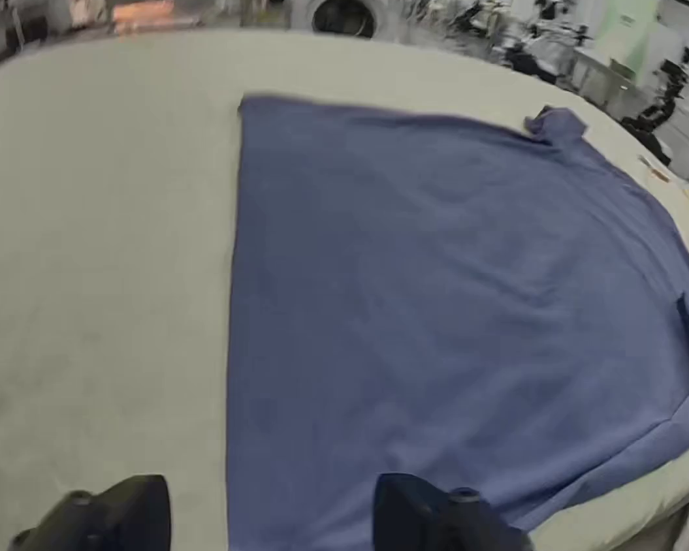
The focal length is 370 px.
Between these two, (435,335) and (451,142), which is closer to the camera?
(435,335)

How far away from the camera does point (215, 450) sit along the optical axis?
0.159 metres

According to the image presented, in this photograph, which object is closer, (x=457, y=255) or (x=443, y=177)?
(x=457, y=255)

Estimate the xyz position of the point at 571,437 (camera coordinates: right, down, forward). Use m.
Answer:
(0.154, 0.099, 0.202)

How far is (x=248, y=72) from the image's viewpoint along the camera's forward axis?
1.735ft

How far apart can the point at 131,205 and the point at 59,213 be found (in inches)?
2.51

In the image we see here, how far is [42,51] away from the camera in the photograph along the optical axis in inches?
26.59

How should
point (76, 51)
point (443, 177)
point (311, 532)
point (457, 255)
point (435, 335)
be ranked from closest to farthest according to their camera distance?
point (311, 532)
point (435, 335)
point (457, 255)
point (443, 177)
point (76, 51)

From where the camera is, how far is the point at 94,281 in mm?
202

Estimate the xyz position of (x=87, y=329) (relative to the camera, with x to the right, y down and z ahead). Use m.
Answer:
(-0.150, 0.029, 0.179)

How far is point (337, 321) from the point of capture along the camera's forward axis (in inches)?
8.81

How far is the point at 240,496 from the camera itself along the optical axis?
0.147 m

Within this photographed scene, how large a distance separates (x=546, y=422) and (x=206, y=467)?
0.675 ft

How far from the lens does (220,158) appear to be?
0.323 meters

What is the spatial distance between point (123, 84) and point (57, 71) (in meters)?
0.263

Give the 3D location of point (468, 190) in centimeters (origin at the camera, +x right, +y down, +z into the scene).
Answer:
(12.9, -8.7, 36.7)

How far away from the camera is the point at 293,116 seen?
0.400m

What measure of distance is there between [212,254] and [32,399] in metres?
0.148

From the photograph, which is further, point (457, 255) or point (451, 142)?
point (451, 142)

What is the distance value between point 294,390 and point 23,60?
1108mm

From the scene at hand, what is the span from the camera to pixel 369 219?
297 millimetres

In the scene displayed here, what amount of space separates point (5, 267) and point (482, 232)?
39.0cm

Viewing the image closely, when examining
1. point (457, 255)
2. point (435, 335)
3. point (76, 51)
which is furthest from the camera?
point (76, 51)
